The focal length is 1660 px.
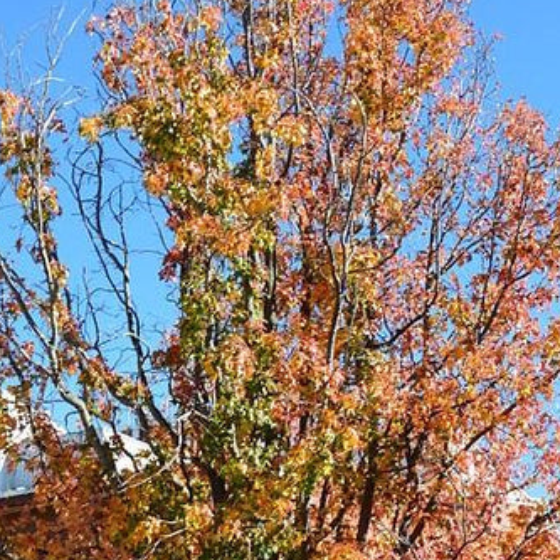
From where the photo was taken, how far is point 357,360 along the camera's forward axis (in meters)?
18.8

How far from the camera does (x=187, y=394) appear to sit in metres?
19.0

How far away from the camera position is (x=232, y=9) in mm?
20925

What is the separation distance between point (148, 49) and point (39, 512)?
5.65 meters

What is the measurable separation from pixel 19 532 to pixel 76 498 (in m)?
0.94

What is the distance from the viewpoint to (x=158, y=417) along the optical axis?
62.5 feet

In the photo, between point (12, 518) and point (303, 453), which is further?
point (12, 518)

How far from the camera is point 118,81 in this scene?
764 inches

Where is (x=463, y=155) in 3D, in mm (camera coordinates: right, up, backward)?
(2201, 1489, -20055)

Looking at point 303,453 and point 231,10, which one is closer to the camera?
point 303,453

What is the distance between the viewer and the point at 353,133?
20171mm

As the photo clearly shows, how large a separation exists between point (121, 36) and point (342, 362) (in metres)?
4.67

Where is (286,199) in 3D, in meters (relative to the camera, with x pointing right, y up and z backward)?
(0.08, 0.89, -18.48)

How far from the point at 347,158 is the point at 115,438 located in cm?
436

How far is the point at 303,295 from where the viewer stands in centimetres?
1964

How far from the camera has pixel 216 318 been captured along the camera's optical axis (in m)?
18.1

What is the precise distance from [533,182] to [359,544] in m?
4.71

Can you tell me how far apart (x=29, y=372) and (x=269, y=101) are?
4127 mm

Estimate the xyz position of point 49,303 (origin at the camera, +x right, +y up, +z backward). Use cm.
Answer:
(-262, -27, -1891)

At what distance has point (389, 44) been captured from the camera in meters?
19.3
